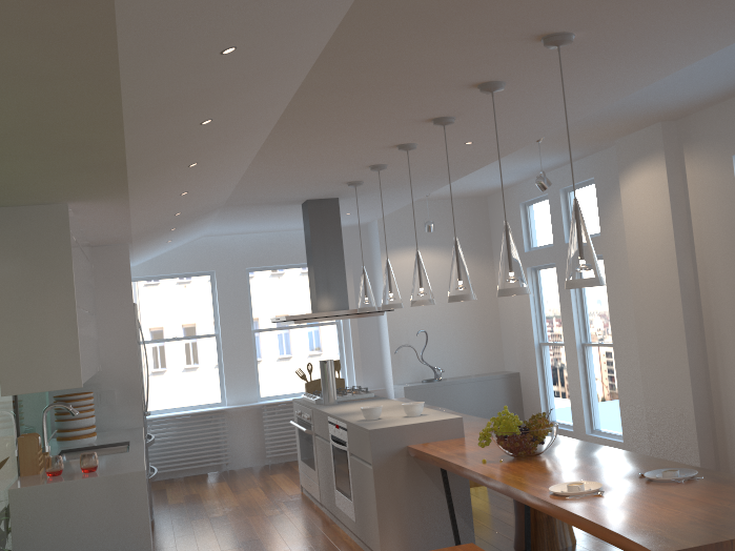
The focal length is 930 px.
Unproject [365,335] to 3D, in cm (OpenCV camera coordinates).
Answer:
(-2, 68, 1054)

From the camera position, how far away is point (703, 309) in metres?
6.57

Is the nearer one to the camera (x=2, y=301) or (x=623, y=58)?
(x=623, y=58)

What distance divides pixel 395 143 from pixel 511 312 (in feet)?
15.9

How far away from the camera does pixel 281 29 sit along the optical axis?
2.97m

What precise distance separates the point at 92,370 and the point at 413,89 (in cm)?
305

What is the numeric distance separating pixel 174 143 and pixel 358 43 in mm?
1058

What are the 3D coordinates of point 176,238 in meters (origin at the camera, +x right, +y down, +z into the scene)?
(-1.78, -0.35, 8.85)

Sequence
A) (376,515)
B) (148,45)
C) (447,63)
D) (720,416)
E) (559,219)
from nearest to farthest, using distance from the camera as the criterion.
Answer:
(148,45)
(447,63)
(376,515)
(720,416)
(559,219)

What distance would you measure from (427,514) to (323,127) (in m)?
2.41

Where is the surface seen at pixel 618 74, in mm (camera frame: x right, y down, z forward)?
(1184, -949, 4311)

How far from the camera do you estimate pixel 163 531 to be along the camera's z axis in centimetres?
740

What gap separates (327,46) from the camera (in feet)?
11.4

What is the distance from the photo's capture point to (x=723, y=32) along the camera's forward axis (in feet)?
12.2

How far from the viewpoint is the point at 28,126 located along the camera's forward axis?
325cm

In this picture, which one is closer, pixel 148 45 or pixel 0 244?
pixel 148 45

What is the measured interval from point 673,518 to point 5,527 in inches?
131

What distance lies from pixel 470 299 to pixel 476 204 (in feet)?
18.6

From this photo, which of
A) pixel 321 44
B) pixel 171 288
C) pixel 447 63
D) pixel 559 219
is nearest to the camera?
pixel 321 44

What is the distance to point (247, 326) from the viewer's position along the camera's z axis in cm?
1033

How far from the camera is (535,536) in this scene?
18.3ft

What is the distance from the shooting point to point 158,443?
997 centimetres

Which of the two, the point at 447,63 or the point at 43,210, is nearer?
the point at 447,63
